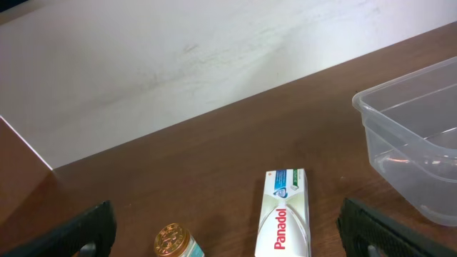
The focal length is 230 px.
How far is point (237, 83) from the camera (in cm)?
60.7
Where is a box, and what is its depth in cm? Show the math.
Location: (283, 234)
Edge pixels: (260, 212), (308, 212)
Size in the image = 308 − 260 = 48 px
True size ≈ 5.2 cm
Distance from the camera = focal length × true size / size in the image = 230 × 5.2 / 48 = 24.9 cm
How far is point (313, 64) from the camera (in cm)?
60.2
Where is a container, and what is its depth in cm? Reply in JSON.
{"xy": [407, 107], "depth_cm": 28.0}
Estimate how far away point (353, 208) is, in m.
0.084
